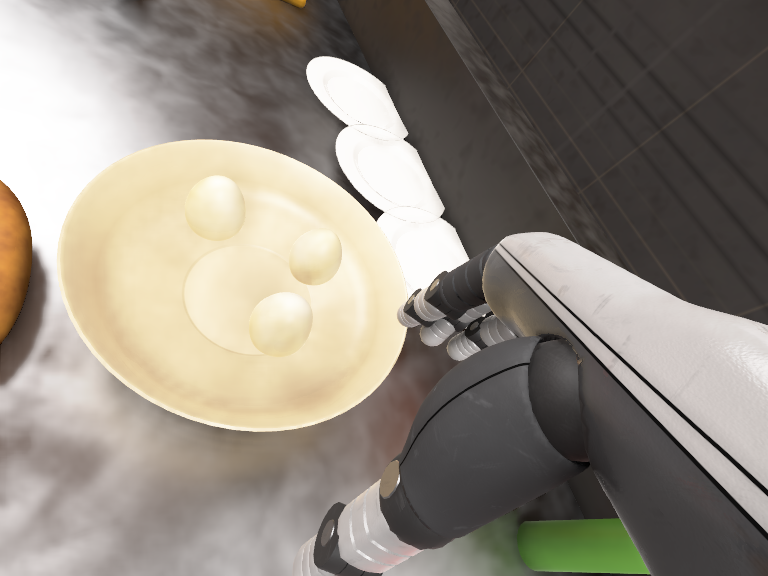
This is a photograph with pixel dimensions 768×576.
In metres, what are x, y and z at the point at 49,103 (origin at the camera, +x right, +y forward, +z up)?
(-0.420, 0.468, 0.232)

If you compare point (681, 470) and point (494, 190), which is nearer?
point (681, 470)

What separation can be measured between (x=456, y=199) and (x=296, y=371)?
493 millimetres

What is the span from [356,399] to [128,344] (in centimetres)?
22.2

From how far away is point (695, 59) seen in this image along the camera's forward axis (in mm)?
1237

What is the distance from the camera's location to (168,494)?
338mm

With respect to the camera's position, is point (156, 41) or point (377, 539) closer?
point (377, 539)

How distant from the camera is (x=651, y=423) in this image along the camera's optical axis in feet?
0.231

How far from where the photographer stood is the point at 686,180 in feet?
4.164

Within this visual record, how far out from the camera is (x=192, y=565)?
32.2cm

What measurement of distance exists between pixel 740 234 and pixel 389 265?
1290 millimetres

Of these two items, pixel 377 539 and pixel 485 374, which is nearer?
pixel 485 374

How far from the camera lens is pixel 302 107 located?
739mm

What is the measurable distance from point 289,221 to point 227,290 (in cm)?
14.0

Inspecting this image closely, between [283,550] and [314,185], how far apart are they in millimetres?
435

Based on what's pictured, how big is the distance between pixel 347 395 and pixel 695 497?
35.7 centimetres

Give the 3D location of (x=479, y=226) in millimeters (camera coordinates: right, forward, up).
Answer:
(183, 715, 118)

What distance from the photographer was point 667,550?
0.066 metres

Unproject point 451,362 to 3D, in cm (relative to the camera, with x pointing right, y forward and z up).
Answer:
(10.9, 59.9, -12.0)

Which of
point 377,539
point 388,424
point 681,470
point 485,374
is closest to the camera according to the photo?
point 681,470

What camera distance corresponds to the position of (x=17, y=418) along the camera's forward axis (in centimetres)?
31.2

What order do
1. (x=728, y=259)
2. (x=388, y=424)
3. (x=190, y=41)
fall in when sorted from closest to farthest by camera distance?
(x=388, y=424)
(x=190, y=41)
(x=728, y=259)

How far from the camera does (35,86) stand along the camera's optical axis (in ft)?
1.543
